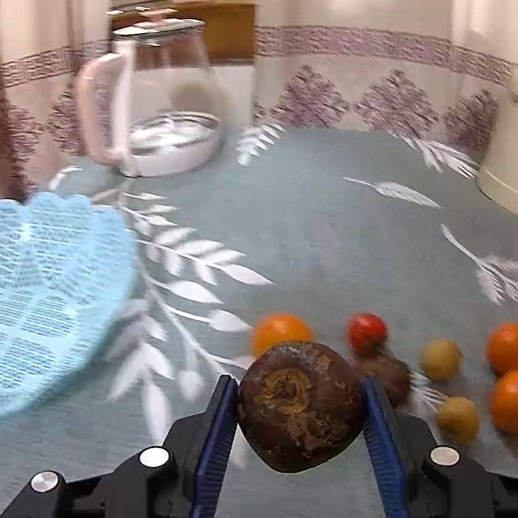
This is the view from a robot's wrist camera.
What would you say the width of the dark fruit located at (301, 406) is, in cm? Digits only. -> 3.9
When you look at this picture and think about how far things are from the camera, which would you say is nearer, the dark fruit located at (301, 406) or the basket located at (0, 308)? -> dark fruit
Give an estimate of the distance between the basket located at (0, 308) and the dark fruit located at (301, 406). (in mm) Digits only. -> 269
